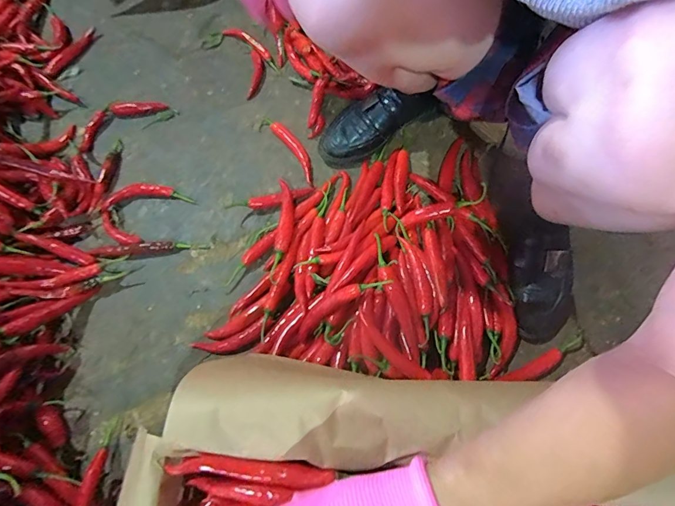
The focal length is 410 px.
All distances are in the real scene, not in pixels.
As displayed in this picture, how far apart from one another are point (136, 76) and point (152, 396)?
0.556 metres

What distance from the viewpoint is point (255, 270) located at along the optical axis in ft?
2.036

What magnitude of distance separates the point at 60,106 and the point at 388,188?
61.4 cm

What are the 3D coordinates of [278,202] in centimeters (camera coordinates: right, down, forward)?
(-9.0, -7.9, 64.3)

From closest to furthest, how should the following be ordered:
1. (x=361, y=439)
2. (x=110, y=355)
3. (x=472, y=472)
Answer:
(x=472, y=472) < (x=361, y=439) < (x=110, y=355)

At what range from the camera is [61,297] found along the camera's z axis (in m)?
0.607

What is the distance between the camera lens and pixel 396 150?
66.6 centimetres

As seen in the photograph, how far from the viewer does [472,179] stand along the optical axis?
2.054ft

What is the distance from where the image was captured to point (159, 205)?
26.05 inches

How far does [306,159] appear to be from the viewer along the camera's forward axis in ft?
2.190

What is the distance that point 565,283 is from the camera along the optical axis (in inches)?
21.54

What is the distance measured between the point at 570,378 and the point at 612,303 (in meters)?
0.379

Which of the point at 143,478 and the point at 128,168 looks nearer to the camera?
the point at 143,478

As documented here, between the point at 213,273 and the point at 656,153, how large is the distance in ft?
1.824

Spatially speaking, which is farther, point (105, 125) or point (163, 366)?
point (105, 125)

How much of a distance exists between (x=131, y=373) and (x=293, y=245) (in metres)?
0.289

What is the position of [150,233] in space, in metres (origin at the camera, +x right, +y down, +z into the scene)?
(-0.285, -0.029, 0.644)

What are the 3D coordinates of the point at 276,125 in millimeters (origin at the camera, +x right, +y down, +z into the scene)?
(-100, -212, 688)

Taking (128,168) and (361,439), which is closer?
(361,439)

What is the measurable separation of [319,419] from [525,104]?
33.2 centimetres

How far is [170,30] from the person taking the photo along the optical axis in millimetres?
788

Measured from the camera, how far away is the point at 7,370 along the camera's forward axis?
53.3 centimetres

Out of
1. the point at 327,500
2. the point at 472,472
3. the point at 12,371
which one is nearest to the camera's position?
the point at 472,472
